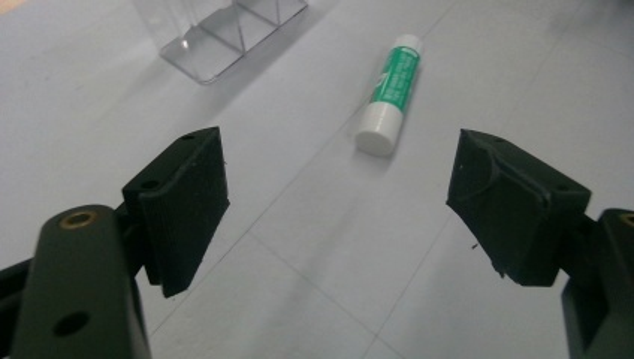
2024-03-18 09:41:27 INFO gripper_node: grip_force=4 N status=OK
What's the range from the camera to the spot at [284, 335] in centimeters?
About 16.8 centimetres

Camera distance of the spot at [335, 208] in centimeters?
About 20.1 centimetres

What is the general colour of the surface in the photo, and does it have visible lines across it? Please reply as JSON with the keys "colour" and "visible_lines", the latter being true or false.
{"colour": "light grey", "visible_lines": true}

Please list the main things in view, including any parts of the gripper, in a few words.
Glue stick, clear plastic organiser, black gripper fingers

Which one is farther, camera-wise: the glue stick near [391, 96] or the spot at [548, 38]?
The spot at [548, 38]

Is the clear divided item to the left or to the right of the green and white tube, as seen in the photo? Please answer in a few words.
To the left

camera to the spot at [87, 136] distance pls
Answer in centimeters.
About 22.3 centimetres

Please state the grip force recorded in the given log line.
The recorded grip force is 4 N.

